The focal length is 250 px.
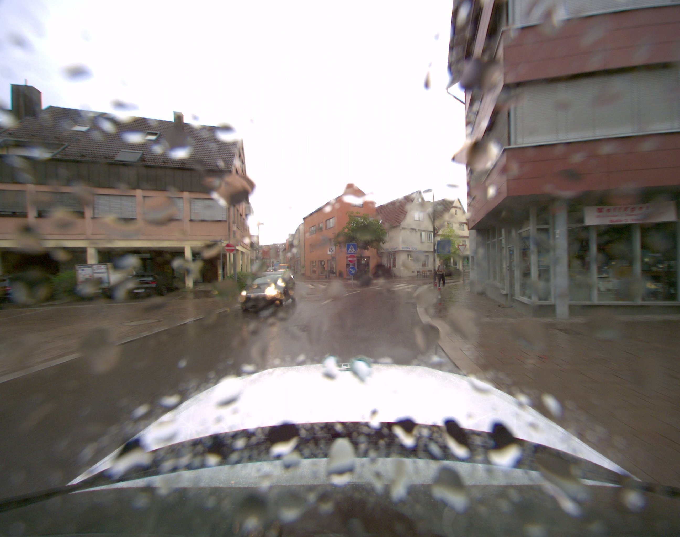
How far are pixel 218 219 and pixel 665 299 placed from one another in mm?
21371

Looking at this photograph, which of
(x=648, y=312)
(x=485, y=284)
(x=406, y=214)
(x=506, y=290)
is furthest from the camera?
(x=406, y=214)

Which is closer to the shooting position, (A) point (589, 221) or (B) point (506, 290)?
(A) point (589, 221)

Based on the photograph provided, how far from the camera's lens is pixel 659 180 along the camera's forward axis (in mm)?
6011

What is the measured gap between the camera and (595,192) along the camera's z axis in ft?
21.7

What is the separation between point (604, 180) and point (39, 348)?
13.7 metres

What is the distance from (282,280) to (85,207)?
1584cm

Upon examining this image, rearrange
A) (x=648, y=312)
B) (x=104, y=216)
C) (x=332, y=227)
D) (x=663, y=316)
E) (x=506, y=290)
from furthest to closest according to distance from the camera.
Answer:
(x=332, y=227), (x=104, y=216), (x=506, y=290), (x=648, y=312), (x=663, y=316)

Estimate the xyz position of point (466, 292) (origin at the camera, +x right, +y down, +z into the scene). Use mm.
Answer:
(6659, 1400, 13947)

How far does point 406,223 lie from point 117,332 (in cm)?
3088

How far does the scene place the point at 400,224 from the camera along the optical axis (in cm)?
3266

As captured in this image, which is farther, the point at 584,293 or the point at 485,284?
the point at 485,284

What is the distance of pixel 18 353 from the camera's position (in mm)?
5297

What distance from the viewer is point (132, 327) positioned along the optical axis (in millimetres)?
7475

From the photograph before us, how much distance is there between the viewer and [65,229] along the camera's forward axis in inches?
624

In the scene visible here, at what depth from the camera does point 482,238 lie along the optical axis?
42.9 feet

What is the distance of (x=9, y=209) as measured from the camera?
1521cm

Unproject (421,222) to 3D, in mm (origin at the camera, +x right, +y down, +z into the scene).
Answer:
(10631, -6096, 35107)

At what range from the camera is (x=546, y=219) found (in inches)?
291

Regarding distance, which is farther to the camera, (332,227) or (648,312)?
(332,227)

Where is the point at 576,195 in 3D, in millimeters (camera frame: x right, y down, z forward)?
(6191, -1896, 6793)

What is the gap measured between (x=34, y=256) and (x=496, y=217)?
2978cm

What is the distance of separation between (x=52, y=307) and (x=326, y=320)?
15.7 meters
